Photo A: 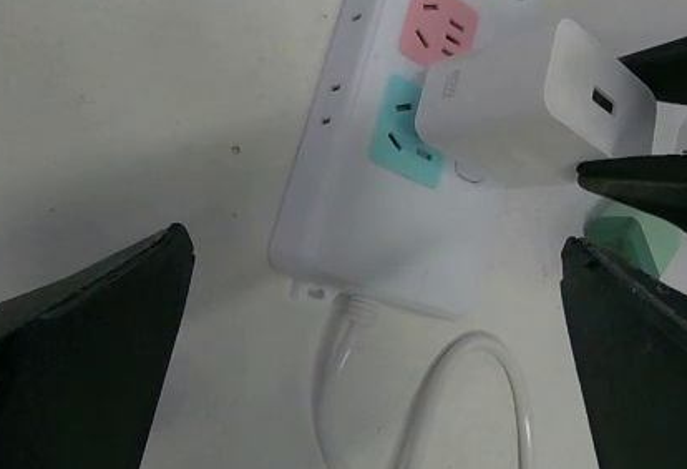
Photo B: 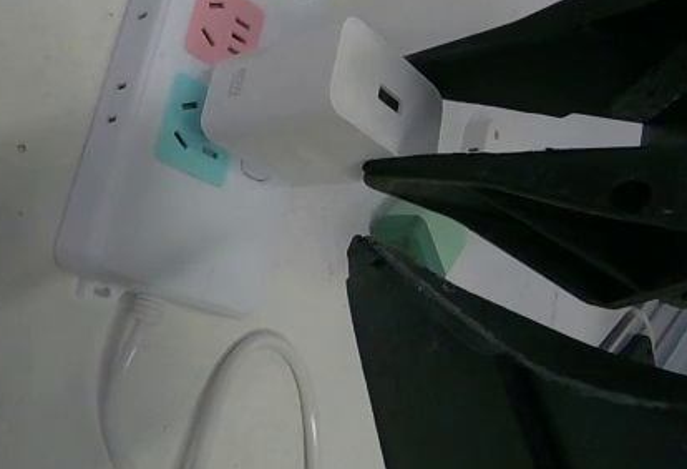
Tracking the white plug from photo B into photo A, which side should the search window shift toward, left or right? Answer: right
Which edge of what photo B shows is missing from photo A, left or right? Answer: right
